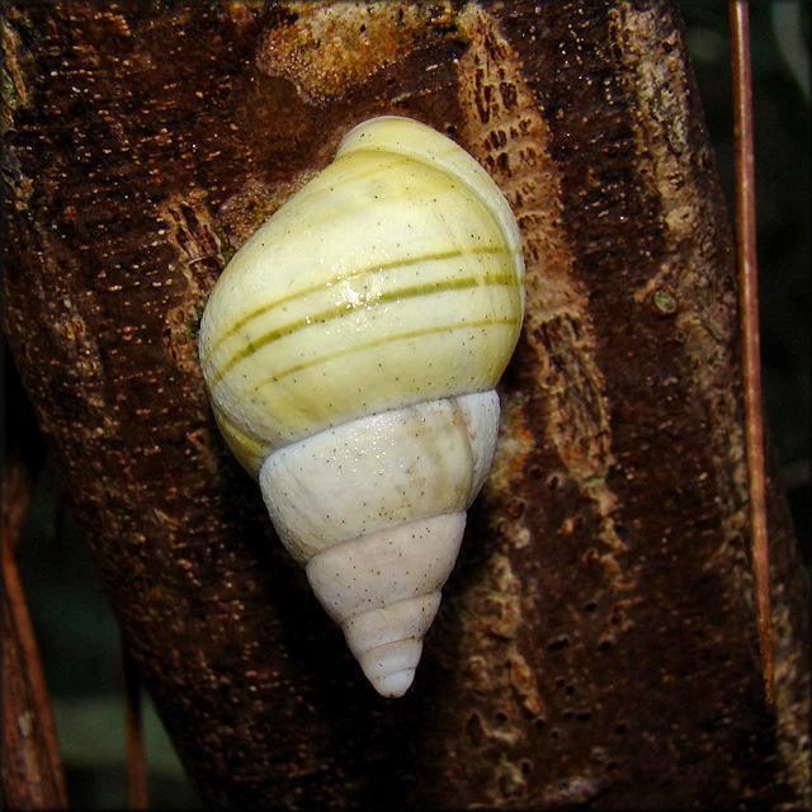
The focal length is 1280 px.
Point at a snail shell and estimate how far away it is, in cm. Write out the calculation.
Position in the image: (372, 376)
Edges: (367, 675), (387, 117)
Size in pixels = √((387 - 367)² + (675 - 117)²) = 558 px
Physical size ≈ 4.9 cm
Depth = focal length × physical size / size in pixels = 1280 × 4.9 / 558 = 11.2 cm
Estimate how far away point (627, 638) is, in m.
0.148
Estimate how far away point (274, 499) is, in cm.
11.4
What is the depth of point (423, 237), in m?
0.111
